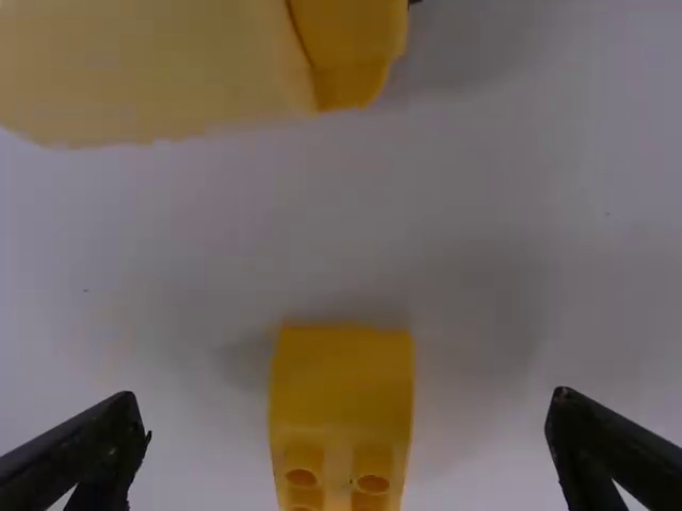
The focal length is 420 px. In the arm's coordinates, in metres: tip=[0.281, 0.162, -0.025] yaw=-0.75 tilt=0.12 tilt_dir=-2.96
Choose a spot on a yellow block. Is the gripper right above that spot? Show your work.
Yellow block: at (341, 389)
Going straight down, the gripper lands at: (345, 413)
Gap right in the image ≈ 0.000 m
Gap up in the image ≈ 0.013 m
Image right, in the arm's axes = (cos(yaw), sin(yaw)) = (cos(-0.75), sin(-0.75)) = (0.732, -0.682)
Image up, in the arm's axes = (-sin(yaw), cos(yaw)) = (0.682, 0.732)
Move = gap right * image right + gap up * image up = 0.000 * (0.732, -0.682) + 0.013 * (0.682, 0.732) = (0.009, 0.010) m
Goal = tip + move = (0.281, 0.162) + (0.009, 0.010) = (0.290, 0.172) m
Length of the move = sqrt(0.009^2 + 0.010^2) = 0.013 m
Lined up (within 0.02 m)? 0.013 < 0.02, so yes
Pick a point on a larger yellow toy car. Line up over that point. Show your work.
Larger yellow toy car: at (172, 69)
Going straight down, the gripper lands at: (345, 413)
Gap right in the image ≈ -0.016 m
Gap up in the image ≈ 0.074 m
Image right, in the arm's axes = (cos(yaw), sin(yaw)) = (cos(-0.75), sin(-0.75)) = (0.732, -0.682)
Image up, in the arm's axes = (-sin(yaw), cos(yaw)) = (0.682, 0.732)
Move = gap right * image right + gap up * image up = -0.016 * (0.732, -0.682) + 0.074 * (0.682, 0.732) = (0.039, 0.065) m
Goal = tip + move = (0.281, 0.162) + (0.039, 0.065) = (0.320, 0.227) m
Length of the move = sqrt(0.039^2 + 0.065^2) = 0.076 m
Lined up before the move (within 0.02 m)? 0.076 >= 0.02, so no
